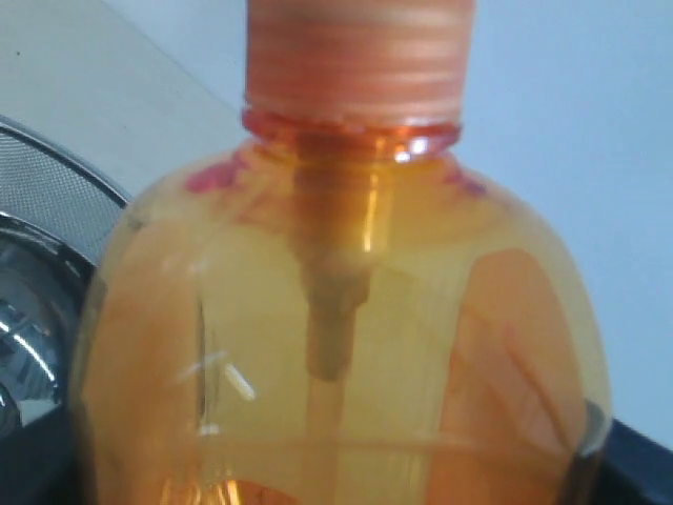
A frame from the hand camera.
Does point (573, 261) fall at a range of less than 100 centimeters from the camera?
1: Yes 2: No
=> 1
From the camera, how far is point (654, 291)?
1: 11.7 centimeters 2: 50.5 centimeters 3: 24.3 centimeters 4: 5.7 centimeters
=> 2
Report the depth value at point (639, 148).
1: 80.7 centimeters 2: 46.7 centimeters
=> 2
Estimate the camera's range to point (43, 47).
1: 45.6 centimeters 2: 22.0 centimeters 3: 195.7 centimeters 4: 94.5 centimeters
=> 1
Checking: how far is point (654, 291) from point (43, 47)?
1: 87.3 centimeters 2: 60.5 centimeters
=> 2
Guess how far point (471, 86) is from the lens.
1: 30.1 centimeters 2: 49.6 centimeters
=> 2
